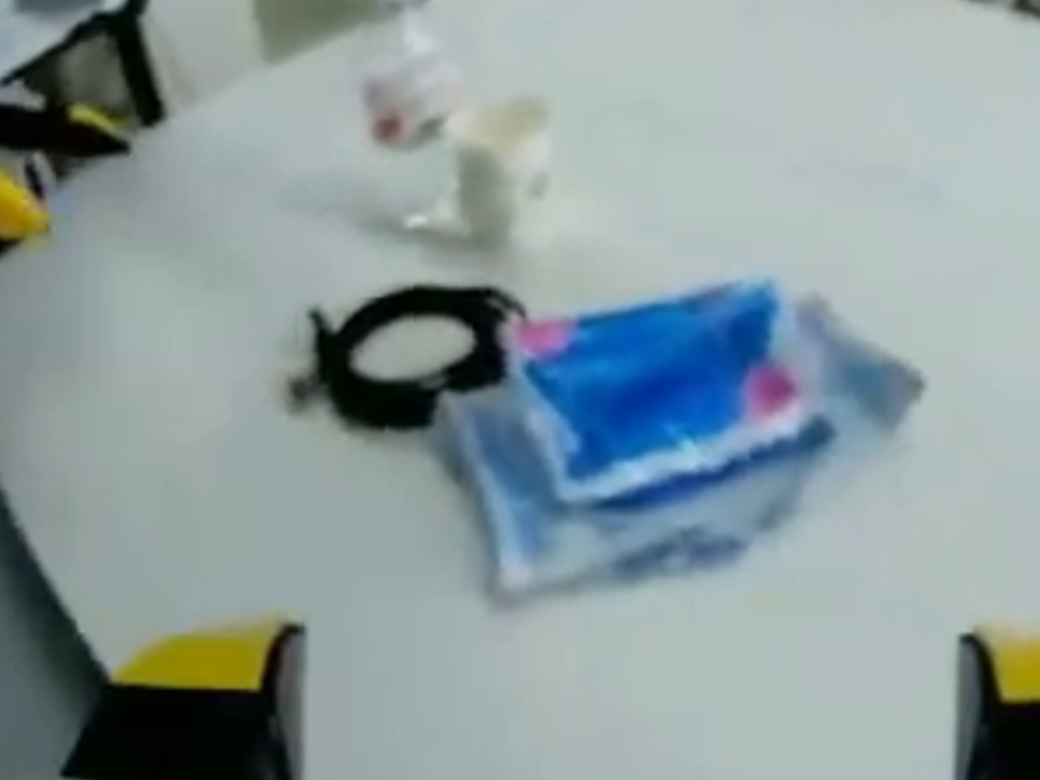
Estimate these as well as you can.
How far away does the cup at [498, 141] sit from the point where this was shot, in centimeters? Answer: About 45.2 centimeters
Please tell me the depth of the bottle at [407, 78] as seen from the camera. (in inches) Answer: About 16.7 inches
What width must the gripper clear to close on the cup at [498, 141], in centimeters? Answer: About 5.6 centimeters
